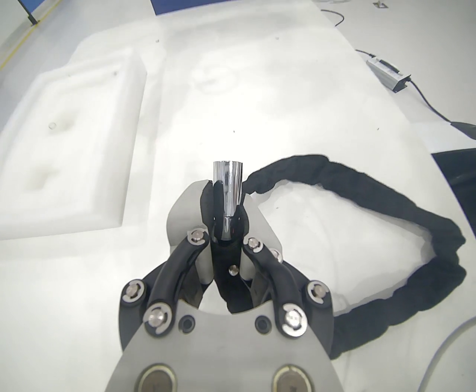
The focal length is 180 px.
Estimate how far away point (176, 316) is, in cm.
6.1
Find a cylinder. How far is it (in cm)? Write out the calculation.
Position in the image: (227, 172)
Edges: (226, 240), (228, 160)
Span in the image = √((228 - 226)² + (240 - 160)²) = 80 px
Physical span ≈ 5.0 cm
Distance from the camera = focal length × physical span / span in the image = 180 × 5.0 / 80 = 11.2 cm
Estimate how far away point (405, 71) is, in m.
1.092
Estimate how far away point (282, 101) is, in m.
0.253
